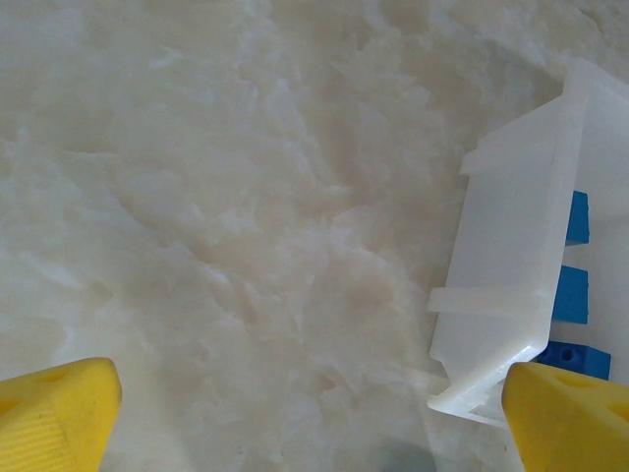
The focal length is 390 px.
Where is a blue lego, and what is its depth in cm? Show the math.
Position in the image: (577, 235)
Edge pixels: (577, 192), (577, 244)
Size in pixels = 244 − 192 = 52 px
Physical size ≈ 3.3 cm
Distance from the camera = focal length × physical size ÷ size in pixels = 390 × 3.3 ÷ 52 = 24.8 cm
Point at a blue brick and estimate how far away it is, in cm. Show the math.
Position in the image: (571, 299)
Edge pixels: (569, 322), (576, 268)
Size in pixels = √((576 − 569)² + (322 − 268)²) = 54 px
Physical size ≈ 3.2 cm
Distance from the camera = focal length × physical size ÷ size in pixels = 390 × 3.2 ÷ 54 = 23.1 cm
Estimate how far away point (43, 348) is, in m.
0.171
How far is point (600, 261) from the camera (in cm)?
25.4
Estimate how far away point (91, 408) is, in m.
0.084
